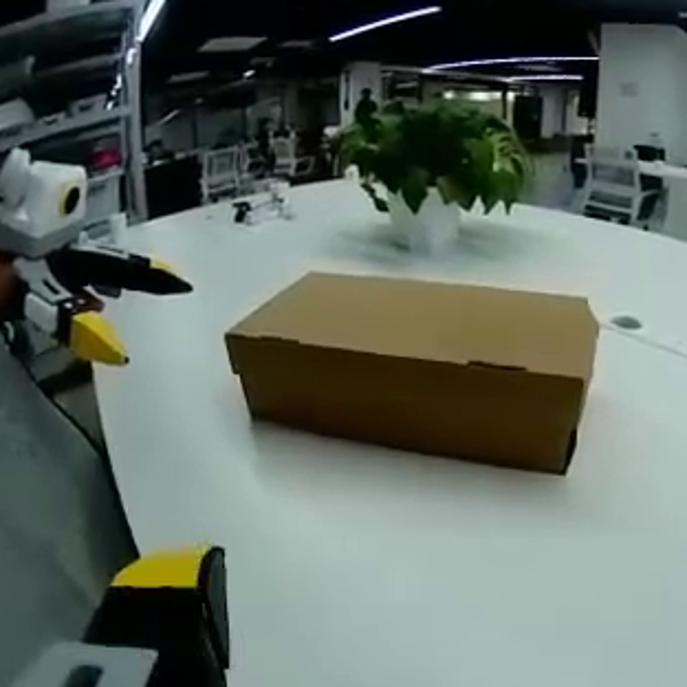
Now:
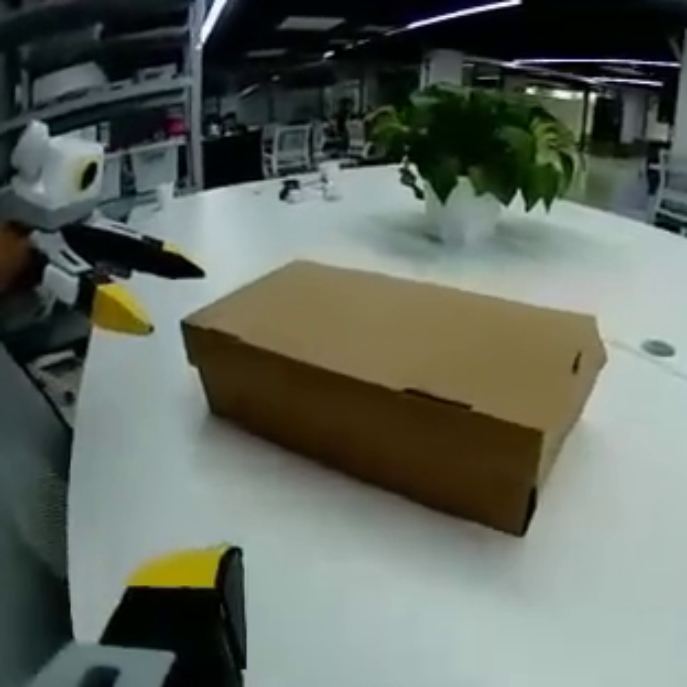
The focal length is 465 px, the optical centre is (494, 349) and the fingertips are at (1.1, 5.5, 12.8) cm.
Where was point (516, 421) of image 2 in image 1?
[563, 374]
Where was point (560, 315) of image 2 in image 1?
[559, 299]
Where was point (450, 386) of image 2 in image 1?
[499, 356]
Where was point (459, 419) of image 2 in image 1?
[514, 381]
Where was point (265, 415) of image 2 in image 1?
[309, 408]
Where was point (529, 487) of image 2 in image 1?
[570, 431]
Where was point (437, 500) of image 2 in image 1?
[483, 456]
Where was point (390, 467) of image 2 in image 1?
[444, 434]
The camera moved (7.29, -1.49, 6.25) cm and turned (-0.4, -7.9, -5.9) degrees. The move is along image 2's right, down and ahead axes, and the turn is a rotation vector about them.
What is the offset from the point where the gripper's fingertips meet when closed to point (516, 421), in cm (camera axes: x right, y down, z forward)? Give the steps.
Match in image 1: (563, 374)
Lens distortion: small
Without the rotation = (563, 374) rotated by (0.4, 7.9, 5.9) degrees = (627, 382)
Shift in x = 627 − 516 = 111 px
Pixels from centre = 627 − 494 = 133 px
Depth = (focal length × move right − pixels from centre × move ahead) ÷ shift = (465 × 7.29 − 133 × 6.25) ÷ 111 = (3389.85 − 831.25) ÷ 111 = 2558.6 ÷ 111 = 23.1 cm
Right of the camera = (x − centre x) × depth ÷ focal length = (516 − 494) × 23.1 ÷ 465 = 1.1 cm
Down from the camera = (y − centre y) × depth ÷ focal length = (421 − 349) × 23.1 ÷ 465 = 3.6 cm
From the fingertips = (right, down, depth) − fingertips = (1.1, 3.6, 23.1) − (1.1, 5.5, 12.8) = (0.0, -1.9, 10.3) cm
Between the fingers? no
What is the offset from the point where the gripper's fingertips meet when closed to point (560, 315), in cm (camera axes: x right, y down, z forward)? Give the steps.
Match in image 1: (559, 299)
Lens distortion: small
Without the rotation = (559, 299) rotated by (0.4, 7.9, 5.9) degrees = (631, 305)
Shift in x = 631 − 560 = 71 px
Pixels from centre = 631 − 494 = 137 px
Depth = (focal length × move right − pixels from centre × move ahead) ÷ shift = (465 × 7.29 − 137 × 6.25) ÷ 71 = (3389.85 − 856.25) ÷ 71 = 2533.6 ÷ 71 = 35.7 cm
Right of the camera = (x − centre x) × depth ÷ focal length = (560 − 494) × 35.7 ÷ 465 = 5.1 cm
Down from the camera = (y − centre y) × depth ÷ focal length = (315 − 349) × 35.7 ÷ 465 = -2.6 cm
From the fingertips = (right, down, depth) − fingertips = (5.1, -2.6, 35.7) − (1.1, 5.5, 12.8) = (4.0, -8.1, 22.9) cm
Between the fingers? no
